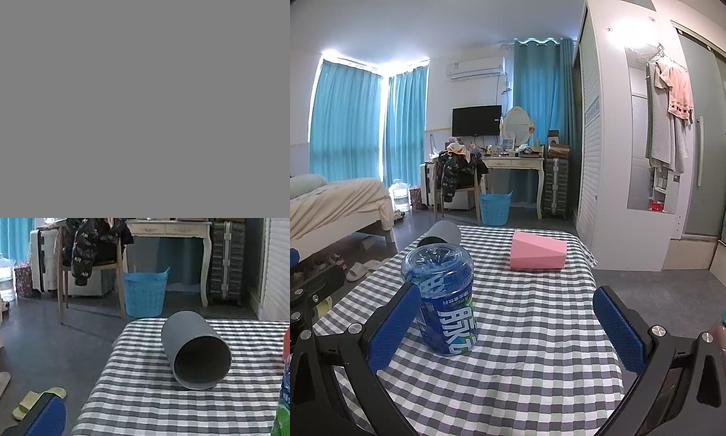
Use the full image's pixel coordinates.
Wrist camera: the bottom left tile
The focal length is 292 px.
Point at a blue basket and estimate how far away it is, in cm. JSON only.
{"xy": [145, 292], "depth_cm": 207.3}
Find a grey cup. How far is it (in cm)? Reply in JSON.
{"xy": [196, 357], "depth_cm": 38.9}
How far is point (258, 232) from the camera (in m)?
2.418
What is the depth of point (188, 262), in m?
2.744
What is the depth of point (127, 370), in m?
0.378
